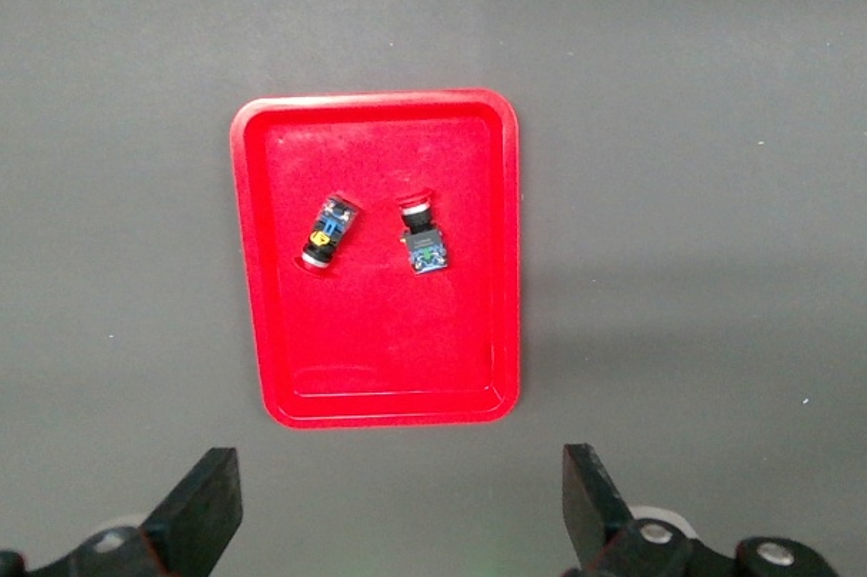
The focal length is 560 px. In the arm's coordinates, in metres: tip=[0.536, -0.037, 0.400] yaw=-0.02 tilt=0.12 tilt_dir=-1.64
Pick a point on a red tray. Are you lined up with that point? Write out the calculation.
Red tray: at (369, 342)
Going straight down, the gripper lands at: (429, 257)
Offset right in the picture ≈ -0.067 m
Offset up in the picture ≈ -0.095 m
Picture right, in the arm's axes = (cos(yaw), sin(yaw)) = (cos(-0.02), sin(-0.02)) = (1.000, -0.020)
Picture up, in the arm's axes = (-sin(yaw), cos(yaw)) = (0.020, 1.000)
Move = offset right × picture right + offset up × picture up = -0.067 × (1.000, -0.020) + (-0.095) × (0.020, 1.000) = (-0.069, -0.094) m
Target = tip + move = (0.536, -0.037) + (-0.069, -0.094) = (0.467, -0.131) m
Distance to move = √((-0.069)² + (-0.094)²) = 0.117 m
Lined up (within 0.02 m)? 0.117 ≥ 0.02, so no
